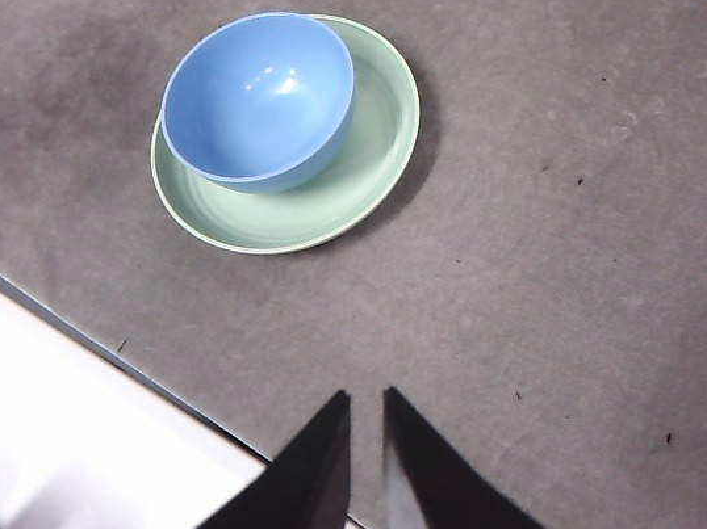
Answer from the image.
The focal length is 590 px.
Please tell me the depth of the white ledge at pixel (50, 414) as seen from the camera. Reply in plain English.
About 40.6 centimetres.
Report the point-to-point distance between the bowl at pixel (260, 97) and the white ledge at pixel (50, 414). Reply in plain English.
Estimated: 26.8 centimetres.
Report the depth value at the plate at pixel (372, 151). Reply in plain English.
Estimated at 41.7 centimetres.
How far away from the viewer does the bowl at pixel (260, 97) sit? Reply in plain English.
It's about 44.9 centimetres away.
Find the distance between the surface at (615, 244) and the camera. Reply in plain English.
It's 36.7 centimetres away.
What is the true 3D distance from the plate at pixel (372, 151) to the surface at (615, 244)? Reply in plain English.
About 17.2 centimetres apart.
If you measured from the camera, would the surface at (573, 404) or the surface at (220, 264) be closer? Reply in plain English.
That would be the surface at (573, 404).
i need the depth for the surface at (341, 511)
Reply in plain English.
About 10.6 centimetres from the camera.
